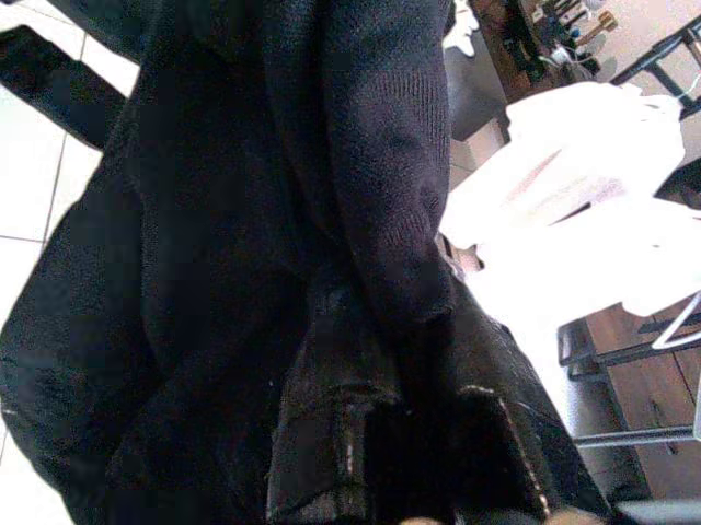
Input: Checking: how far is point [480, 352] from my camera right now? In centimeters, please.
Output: That's 6.0 cm.
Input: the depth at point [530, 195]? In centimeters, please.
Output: Point [530, 195] sits about 105.1 cm away.
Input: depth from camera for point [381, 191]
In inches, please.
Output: The camera is 2.5 in from point [381, 191].
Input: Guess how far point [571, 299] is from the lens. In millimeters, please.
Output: I'd estimate 977 mm.
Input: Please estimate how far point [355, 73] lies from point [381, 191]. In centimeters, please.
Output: roughly 1.7 cm
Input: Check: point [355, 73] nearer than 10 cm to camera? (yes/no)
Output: yes
